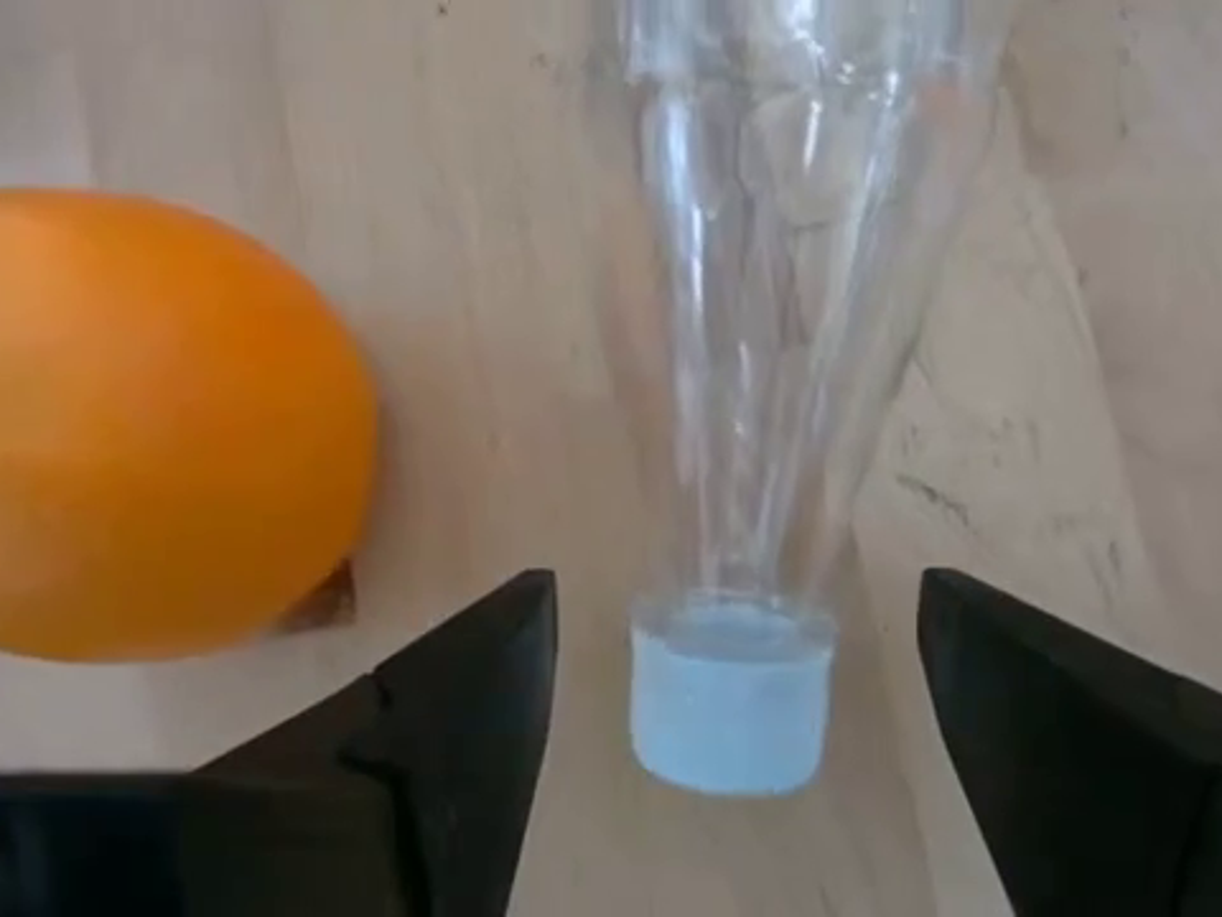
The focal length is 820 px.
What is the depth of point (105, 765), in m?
0.167
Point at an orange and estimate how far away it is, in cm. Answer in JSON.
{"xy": [92, 419], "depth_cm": 10.1}
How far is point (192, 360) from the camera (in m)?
0.109
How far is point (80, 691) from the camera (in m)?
0.169
